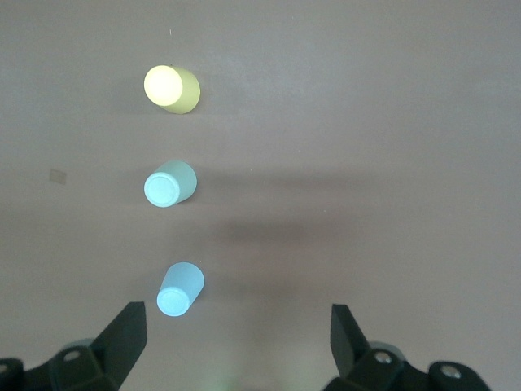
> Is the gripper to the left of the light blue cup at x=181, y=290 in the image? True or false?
false
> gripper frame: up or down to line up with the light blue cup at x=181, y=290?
down
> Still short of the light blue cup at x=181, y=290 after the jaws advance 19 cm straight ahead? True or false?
true
